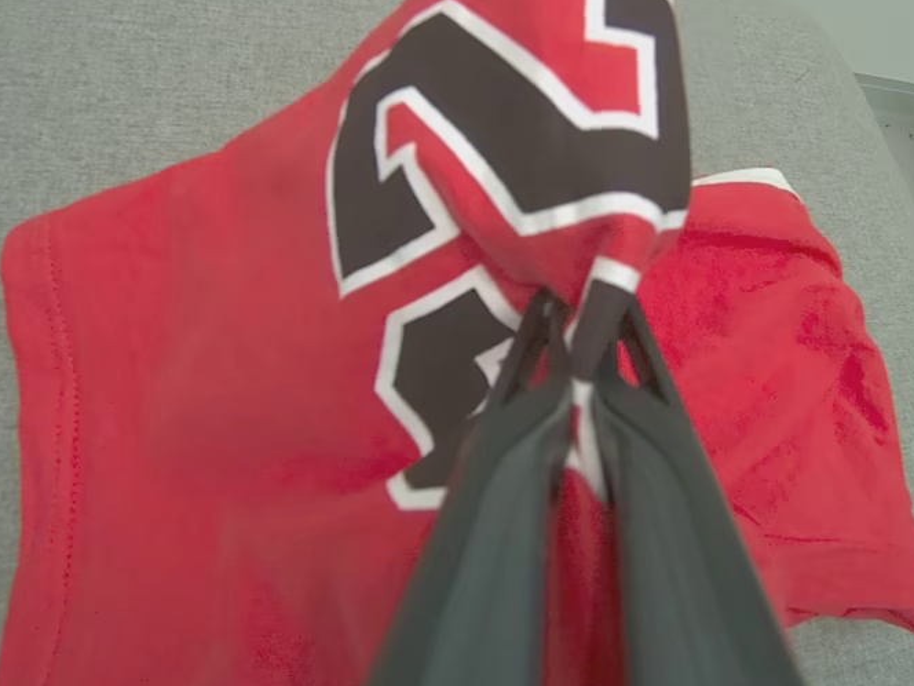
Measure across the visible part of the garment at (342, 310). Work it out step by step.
Real span ≈ 26.6 cm
Edges: (19, 368), (812, 227)
Span in pixels = √((812 − 19)² + (368 − 227)²) = 805 px
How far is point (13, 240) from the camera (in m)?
0.199
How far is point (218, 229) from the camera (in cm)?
17.7
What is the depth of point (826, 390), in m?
0.257
